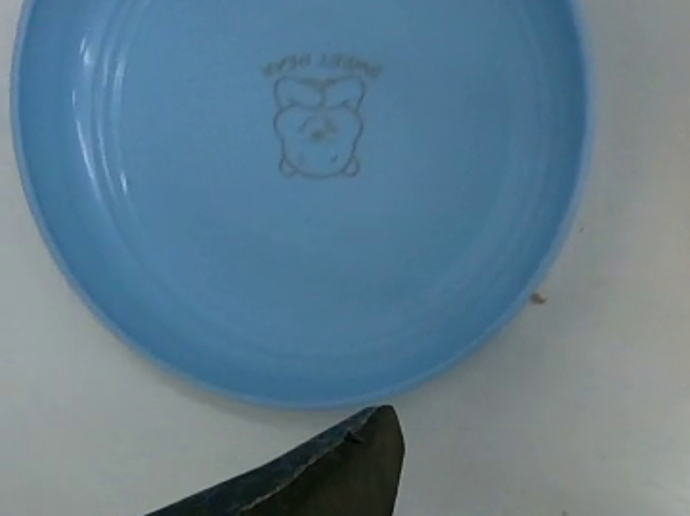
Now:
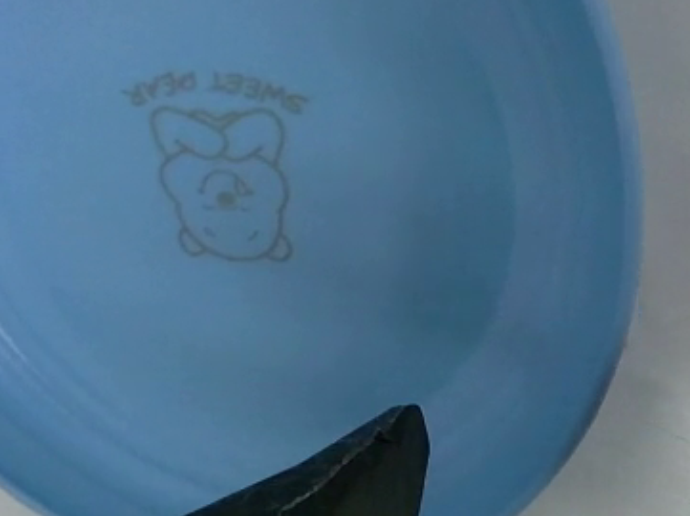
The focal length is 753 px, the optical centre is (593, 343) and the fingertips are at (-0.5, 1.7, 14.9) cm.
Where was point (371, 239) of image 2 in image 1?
[414, 158]
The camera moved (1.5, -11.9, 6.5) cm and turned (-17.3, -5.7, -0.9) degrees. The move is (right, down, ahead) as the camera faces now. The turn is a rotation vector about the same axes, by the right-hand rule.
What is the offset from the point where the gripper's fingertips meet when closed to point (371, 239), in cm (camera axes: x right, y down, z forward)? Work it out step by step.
In image 1: (414, 158)
Lens distortion: small
Corrected for the turn = (414, 158) rotated by (17.3, 5.7, 0.9) degrees = (479, -107)
Disparity in y = -107 - 239 = -346 px
Pixels from centre = -107 - 343 = -450 px
Depth = (focal length × move down - pixels from centre × move ahead) / disparity = (753 × (-11.9) - (-450) × 6.5) / (-346) = (-8960.7 - (-2925)) / (-346) = -6035.7 / (-346) = 17.4 cm
Right of the camera = (x - centre x) × depth / focal length = (371 - 593) × 17.4 / 753 = -5.1 cm
Down from the camera = (y - centre y) × depth / focal length = (239 - 343) × 17.4 / 753 = -2.4 cm
Offset = (right, down, depth) - fingertips = (-5.1, -2.4, 17.4) - (-0.5, 1.7, 14.9) = (-4.6, -4.1, 2.5) cm
Between the fingers? no
